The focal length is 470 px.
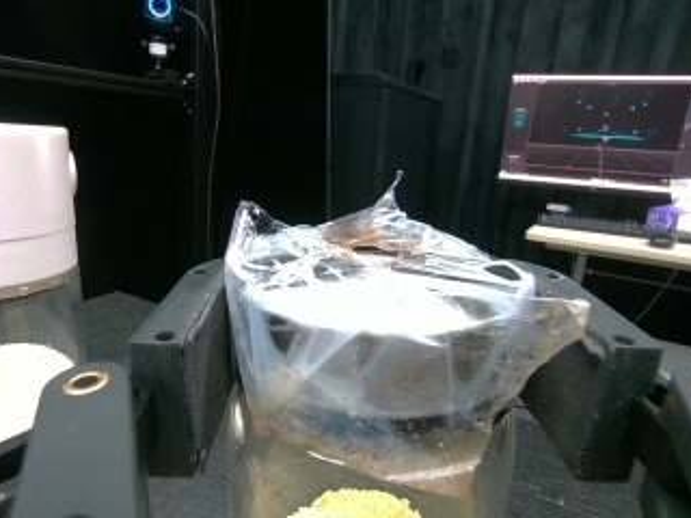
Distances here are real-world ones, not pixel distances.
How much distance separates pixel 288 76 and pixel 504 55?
0.984 meters

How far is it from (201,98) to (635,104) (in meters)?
1.308

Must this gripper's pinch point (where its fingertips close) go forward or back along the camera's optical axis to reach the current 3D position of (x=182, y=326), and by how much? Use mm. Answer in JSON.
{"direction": "back", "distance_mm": 41}

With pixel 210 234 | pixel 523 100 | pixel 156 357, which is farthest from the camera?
pixel 523 100

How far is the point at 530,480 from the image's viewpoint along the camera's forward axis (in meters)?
0.195

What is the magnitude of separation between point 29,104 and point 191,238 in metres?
0.573

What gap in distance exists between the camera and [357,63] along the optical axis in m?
2.133

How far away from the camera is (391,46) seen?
205.4cm

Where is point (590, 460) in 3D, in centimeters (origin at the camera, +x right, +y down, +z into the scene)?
(3.8, 3.2, 7.4)

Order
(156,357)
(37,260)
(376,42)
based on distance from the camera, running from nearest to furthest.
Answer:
(156,357) → (37,260) → (376,42)

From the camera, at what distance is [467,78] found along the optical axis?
6.323 ft

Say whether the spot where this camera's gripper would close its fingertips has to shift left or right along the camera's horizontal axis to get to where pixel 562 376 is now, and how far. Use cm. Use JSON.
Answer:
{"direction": "right", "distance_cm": 3.1}

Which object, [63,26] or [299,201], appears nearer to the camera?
[63,26]

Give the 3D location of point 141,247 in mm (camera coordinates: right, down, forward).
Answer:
(-593, -34, 1340)

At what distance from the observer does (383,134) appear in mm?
1439

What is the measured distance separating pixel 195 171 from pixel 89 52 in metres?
0.403

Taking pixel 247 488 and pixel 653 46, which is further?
pixel 653 46

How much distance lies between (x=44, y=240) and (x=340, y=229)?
0.115m

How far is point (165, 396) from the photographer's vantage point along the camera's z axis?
0.069 meters

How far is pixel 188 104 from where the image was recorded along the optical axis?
1344 millimetres

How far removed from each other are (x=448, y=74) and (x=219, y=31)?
1017 mm

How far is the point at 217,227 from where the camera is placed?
149.4 centimetres

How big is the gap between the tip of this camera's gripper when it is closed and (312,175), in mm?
1292

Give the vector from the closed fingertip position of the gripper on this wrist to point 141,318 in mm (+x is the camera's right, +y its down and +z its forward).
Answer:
(-149, 35, 212)

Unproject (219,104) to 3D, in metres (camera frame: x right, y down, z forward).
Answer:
(-0.380, -0.463, 1.394)

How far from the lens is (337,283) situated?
63mm

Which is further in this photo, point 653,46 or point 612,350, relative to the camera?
point 653,46
